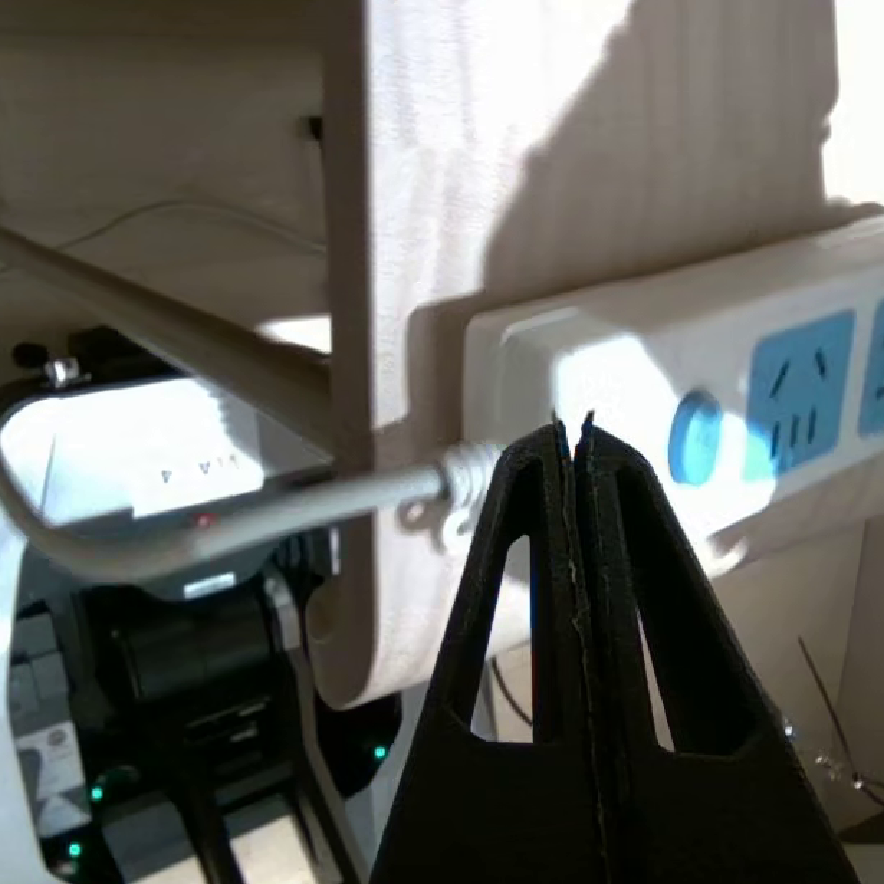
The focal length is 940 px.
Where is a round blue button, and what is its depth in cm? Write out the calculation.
Location: (693, 444)
Endpoints: (685, 483), (704, 391)
Span in the image = √((704 − 685)² + (483 − 391)²) = 94 px
Real span ≈ 1.8 cm
Distance from the camera = focal length × real span ÷ span in the image = 940 × 1.8 ÷ 94 = 18.0 cm
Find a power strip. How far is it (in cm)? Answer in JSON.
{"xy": [751, 361], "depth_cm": 18.5}
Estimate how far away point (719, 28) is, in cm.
21.2
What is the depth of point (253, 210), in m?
0.920
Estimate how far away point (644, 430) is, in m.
0.172
